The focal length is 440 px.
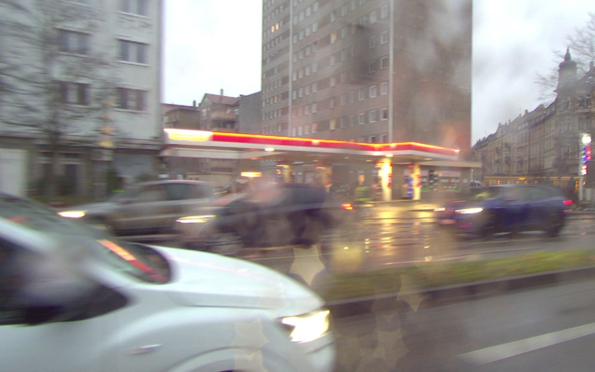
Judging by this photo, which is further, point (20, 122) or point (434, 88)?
point (434, 88)

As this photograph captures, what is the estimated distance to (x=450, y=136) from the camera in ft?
168

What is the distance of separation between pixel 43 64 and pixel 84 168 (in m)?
7.18

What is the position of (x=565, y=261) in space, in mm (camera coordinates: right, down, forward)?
(4496, 1219, 6963)

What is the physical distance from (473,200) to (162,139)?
837 inches

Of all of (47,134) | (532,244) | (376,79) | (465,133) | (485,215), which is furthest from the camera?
(465,133)

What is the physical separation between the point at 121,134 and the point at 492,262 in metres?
25.1

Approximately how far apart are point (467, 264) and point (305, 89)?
60396mm

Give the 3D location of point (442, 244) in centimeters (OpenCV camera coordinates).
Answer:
(430, 166, 1270)

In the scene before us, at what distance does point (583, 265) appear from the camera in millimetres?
6840

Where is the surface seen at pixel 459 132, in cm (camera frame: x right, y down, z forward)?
(1975, -630, 5199)

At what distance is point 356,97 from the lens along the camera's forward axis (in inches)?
219

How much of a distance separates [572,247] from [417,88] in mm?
43099

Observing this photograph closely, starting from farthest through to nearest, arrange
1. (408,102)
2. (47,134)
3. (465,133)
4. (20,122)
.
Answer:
(465,133)
(408,102)
(47,134)
(20,122)

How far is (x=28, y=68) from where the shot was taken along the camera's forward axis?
25.5 meters

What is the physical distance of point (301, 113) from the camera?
65.5 m

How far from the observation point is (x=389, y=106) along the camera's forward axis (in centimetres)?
4717

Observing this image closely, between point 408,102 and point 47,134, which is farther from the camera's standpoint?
point 408,102

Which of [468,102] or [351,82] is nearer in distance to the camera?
[351,82]

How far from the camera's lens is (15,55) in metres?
25.2

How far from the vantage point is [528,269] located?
256 inches

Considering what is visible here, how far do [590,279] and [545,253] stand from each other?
0.90m

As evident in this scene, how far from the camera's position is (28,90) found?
2550 centimetres
